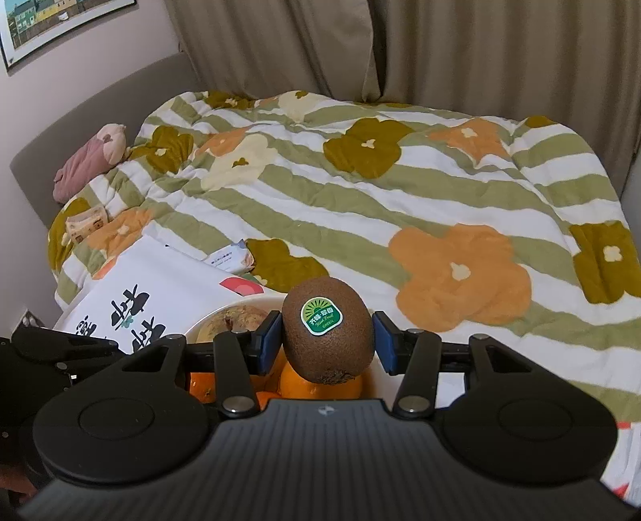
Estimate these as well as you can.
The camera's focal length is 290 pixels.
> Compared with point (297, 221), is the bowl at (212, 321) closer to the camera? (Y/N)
Y
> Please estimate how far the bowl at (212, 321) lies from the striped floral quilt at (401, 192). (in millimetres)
542mm
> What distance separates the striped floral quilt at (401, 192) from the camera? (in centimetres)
66.3cm
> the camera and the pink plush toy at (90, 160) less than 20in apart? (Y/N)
N
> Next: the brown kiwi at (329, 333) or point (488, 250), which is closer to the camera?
The brown kiwi at (329, 333)
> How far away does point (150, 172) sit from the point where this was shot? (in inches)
36.9in
